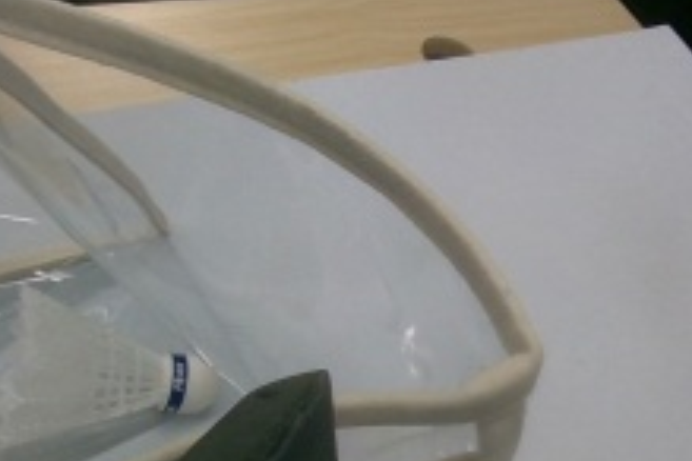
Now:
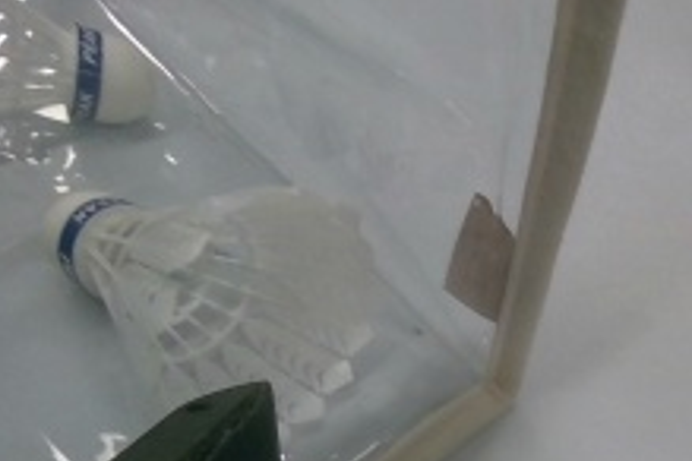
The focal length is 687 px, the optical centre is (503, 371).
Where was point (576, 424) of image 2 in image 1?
out of view
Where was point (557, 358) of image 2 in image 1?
out of view
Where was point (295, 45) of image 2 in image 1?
[324, 316]
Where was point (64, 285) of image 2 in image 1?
out of view
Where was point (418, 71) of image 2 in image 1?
[414, 338]
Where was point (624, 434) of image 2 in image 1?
out of view
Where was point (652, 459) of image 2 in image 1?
out of view
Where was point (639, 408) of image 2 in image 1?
out of view
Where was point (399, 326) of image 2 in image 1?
out of view
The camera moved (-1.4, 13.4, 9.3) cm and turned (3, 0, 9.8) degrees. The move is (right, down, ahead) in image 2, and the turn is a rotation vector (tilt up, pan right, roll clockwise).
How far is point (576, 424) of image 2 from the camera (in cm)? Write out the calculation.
Same point in image 1: out of view, so can't triangulate
Estimated depth: about 20.0 cm
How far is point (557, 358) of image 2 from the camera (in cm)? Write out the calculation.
Same point in image 1: out of view, so can't triangulate
Estimated depth: about 21.3 cm
